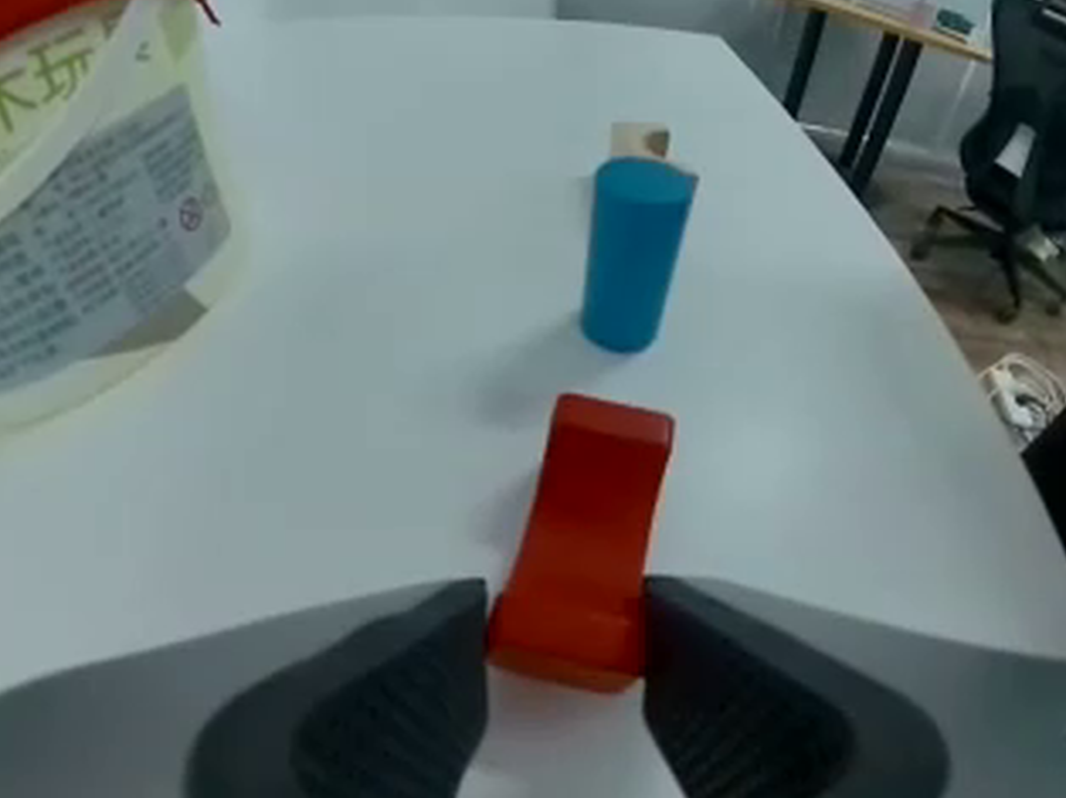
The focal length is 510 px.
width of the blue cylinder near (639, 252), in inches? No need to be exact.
Approx. 1 in
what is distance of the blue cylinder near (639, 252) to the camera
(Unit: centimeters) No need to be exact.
Approx. 14 cm
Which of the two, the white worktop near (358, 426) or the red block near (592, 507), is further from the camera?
The white worktop
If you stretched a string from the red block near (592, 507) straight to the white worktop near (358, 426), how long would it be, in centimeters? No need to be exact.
Approx. 7 cm
